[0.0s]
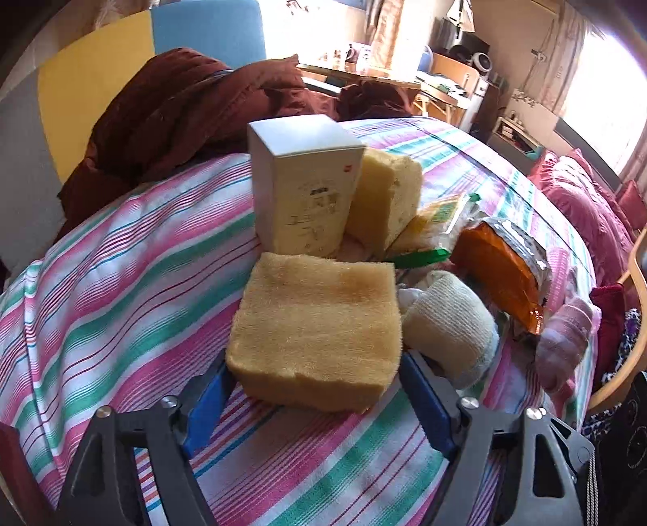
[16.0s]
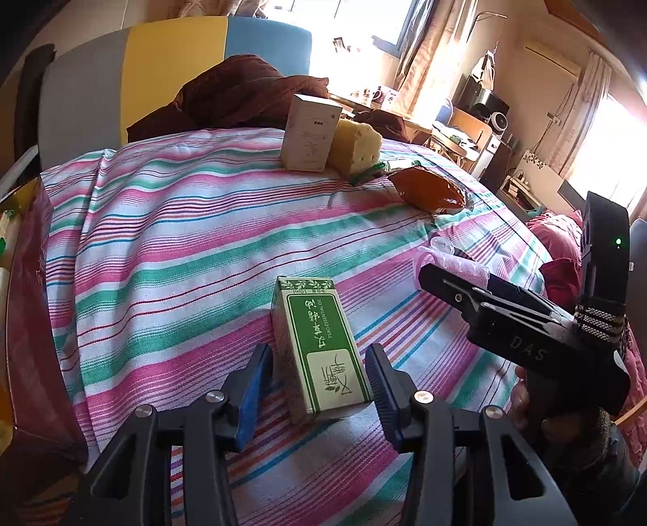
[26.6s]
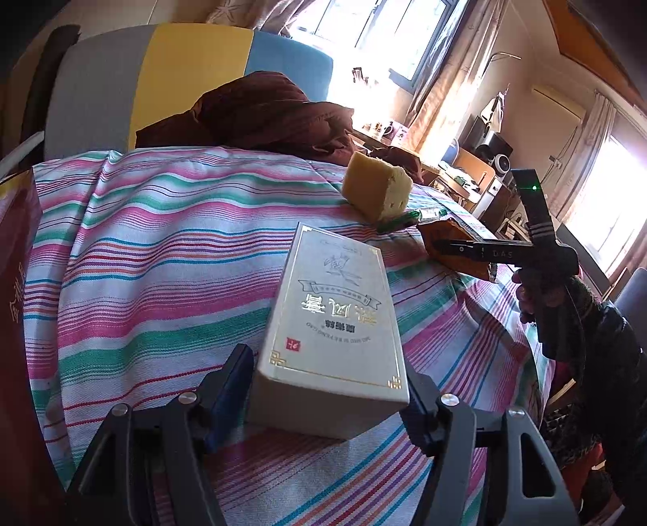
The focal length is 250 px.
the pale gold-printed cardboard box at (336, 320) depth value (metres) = 0.092
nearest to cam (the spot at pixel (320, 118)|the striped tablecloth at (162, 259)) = striped tablecloth at (162, 259)
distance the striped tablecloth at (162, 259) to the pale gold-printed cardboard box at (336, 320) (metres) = 0.117
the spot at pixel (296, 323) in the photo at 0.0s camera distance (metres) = 0.103
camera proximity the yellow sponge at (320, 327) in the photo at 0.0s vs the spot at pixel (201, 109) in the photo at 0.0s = yellow sponge at (320, 327) in the photo at 0.0s
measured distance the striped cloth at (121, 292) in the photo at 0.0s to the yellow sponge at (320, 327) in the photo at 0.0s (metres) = 0.159
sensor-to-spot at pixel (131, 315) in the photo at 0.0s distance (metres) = 0.138
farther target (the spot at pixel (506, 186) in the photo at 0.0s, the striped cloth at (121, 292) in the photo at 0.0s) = spot at pixel (506, 186) in the photo at 0.0s
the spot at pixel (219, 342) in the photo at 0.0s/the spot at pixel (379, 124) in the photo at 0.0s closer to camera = spot at pixel (219, 342) in the photo at 0.0s
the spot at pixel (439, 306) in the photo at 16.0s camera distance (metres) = 0.188
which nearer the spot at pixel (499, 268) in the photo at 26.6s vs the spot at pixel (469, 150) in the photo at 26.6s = spot at pixel (499, 268) in the photo at 26.6s
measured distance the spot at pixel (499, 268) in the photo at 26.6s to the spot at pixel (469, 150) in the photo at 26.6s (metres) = 2.266
